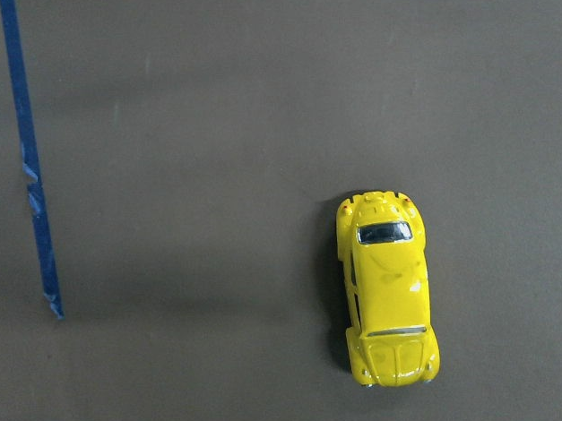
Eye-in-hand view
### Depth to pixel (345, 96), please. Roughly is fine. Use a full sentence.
Pixel (345, 96) lies at roughly 0.24 m from the camera.

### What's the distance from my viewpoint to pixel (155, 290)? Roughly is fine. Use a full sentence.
Relative to the camera, pixel (155, 290) sits at a depth of 0.25 m.

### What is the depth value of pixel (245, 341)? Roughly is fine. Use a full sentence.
Pixel (245, 341) lies at roughly 0.25 m from the camera.

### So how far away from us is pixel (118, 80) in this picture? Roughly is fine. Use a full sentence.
Pixel (118, 80) sits 0.25 m from the camera.

